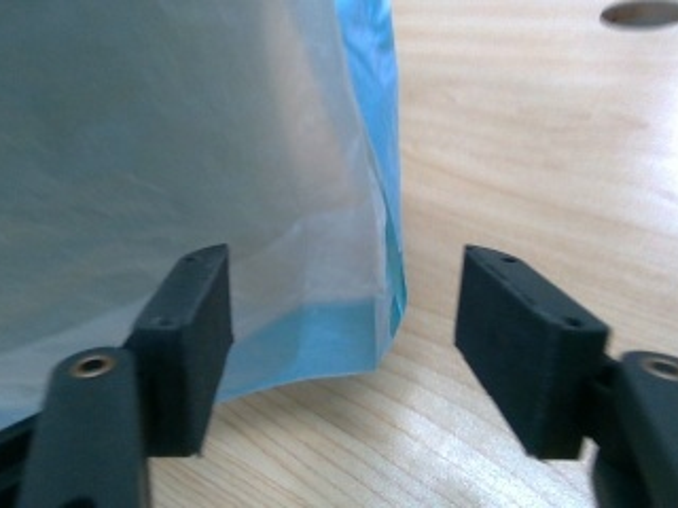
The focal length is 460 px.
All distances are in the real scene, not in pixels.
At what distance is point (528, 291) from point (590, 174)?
0.16 metres

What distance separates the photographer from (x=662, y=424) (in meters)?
0.06

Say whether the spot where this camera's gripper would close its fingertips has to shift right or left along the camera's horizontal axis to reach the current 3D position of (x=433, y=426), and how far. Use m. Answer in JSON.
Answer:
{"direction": "right", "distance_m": 0.030}

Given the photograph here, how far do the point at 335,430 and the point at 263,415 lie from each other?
27 millimetres

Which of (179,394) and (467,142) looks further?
(467,142)

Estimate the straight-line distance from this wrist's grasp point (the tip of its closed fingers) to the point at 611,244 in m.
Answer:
0.13

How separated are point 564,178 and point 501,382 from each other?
0.16 m

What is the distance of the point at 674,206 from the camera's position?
199mm

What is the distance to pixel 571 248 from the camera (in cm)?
19.3

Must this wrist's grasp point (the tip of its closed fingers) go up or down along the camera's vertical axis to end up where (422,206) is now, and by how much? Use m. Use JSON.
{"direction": "up", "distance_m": 0.029}

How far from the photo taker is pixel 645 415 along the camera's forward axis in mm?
63

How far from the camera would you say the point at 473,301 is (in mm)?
102

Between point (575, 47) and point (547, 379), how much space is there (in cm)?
29.7

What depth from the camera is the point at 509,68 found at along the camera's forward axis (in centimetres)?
30.1

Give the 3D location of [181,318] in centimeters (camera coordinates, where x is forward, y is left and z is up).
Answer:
(7.7, 2.7, -1.1)

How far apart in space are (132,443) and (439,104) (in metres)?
0.27

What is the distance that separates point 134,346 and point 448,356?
121 mm

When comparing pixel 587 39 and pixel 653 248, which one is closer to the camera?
pixel 653 248

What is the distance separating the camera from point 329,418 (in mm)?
160

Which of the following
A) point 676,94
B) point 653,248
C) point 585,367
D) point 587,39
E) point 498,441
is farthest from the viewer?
point 587,39

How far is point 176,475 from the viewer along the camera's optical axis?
154 mm

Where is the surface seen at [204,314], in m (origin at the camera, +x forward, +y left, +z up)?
(0.087, 0.026, -0.012)

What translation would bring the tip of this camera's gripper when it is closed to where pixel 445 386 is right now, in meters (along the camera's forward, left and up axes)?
(0.049, -0.036, -0.039)

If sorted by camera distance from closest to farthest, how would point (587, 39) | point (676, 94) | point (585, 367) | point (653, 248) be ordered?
point (585, 367) < point (653, 248) < point (676, 94) < point (587, 39)

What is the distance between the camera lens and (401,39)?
0.36m

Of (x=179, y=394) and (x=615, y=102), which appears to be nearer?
(x=179, y=394)

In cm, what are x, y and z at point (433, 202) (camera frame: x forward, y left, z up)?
(22.6, -4.5, 2.5)
